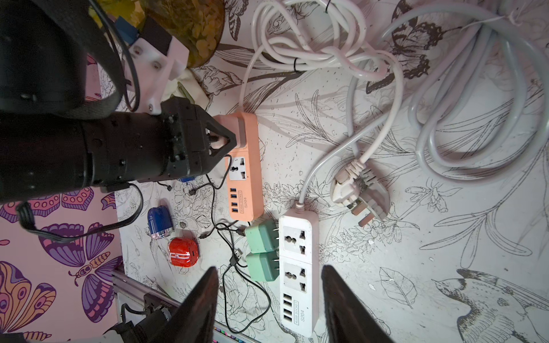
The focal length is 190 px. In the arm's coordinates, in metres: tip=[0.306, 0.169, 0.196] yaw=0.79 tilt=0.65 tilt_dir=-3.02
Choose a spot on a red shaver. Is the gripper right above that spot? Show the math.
Red shaver: pixel (182, 252)
Spot straight below the gripper: (339, 204)
Error right in the picture ≈ -0.307 m
Error up in the picture ≈ -0.136 m
Picture right, in the arm's axes = (cos(yaw), sin(yaw)) = (cos(0.79), sin(0.79)) = (0.704, 0.710)
Picture up, in the arm's axes = (-sin(yaw), cos(yaw)) = (-0.710, 0.704)
Move = error right · picture right + error up · picture up = -0.307 · (0.704, 0.710) + (-0.136) · (-0.710, 0.704) = (-0.120, -0.314) m
Target = tip + move = (0.306, 0.169) + (-0.120, -0.314) = (0.186, -0.145) m
Distance to move = √((-0.120)² + (-0.314)²) = 0.336 m
Lined up (within 0.02 m)? 0.336 ≥ 0.02, so no
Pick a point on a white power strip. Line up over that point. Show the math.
White power strip: pixel (298, 226)
Spot straight below the gripper: (339, 204)
Error right in the picture ≈ -0.051 m
Error up in the picture ≈ -0.034 m
Picture right, in the arm's axes = (cos(yaw), sin(yaw)) = (cos(0.79), sin(0.79)) = (0.704, 0.710)
Picture up, in the arm's axes = (-sin(yaw), cos(yaw)) = (-0.710, 0.704)
Move = error right · picture right + error up · picture up = -0.051 · (0.704, 0.710) + (-0.034) · (-0.710, 0.704) = (-0.012, -0.060) m
Target = tip + move = (0.306, 0.169) + (-0.012, -0.060) = (0.294, 0.109) m
Distance to move = √((-0.012)² + (-0.060)²) = 0.061 m
Lined up before moving (within 0.02 m)? 0.061 ≥ 0.02, so no
